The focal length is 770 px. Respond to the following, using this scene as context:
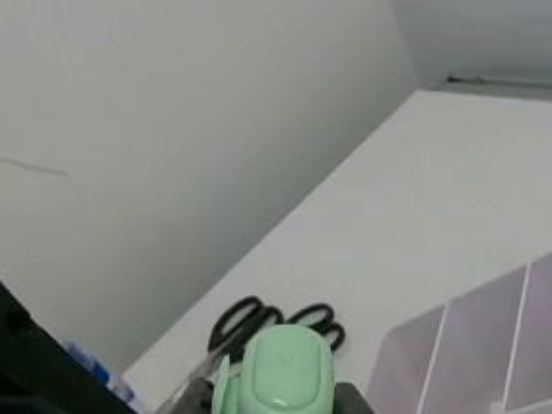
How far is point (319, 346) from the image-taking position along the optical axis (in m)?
0.12

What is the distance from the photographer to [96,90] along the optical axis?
695 mm

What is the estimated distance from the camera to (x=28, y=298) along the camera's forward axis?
2.260ft

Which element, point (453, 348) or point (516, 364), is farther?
point (453, 348)

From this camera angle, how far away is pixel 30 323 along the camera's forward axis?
0.16 m

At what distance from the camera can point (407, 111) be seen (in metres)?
0.78

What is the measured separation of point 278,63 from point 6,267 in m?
0.34

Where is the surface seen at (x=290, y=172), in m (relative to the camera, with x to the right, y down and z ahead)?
(0.016, -0.037, 0.841)

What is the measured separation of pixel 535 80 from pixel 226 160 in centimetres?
31.9

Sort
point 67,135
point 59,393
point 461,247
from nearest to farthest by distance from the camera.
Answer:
point 59,393
point 461,247
point 67,135

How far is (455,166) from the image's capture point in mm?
671

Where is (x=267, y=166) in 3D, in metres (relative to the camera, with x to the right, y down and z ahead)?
(-0.009, -0.042, 0.821)

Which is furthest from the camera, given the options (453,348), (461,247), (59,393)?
(461,247)

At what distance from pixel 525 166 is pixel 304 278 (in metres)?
0.20

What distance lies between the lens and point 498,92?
783 mm

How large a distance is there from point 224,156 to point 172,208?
78 mm

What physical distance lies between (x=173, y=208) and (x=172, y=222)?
14mm

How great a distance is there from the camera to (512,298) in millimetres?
389

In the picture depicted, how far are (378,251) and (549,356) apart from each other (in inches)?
11.38

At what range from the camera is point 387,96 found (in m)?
0.91

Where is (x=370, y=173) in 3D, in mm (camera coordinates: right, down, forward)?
(88, -30, 725)

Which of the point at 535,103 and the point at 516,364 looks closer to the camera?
the point at 516,364

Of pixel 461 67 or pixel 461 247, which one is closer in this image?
pixel 461 247
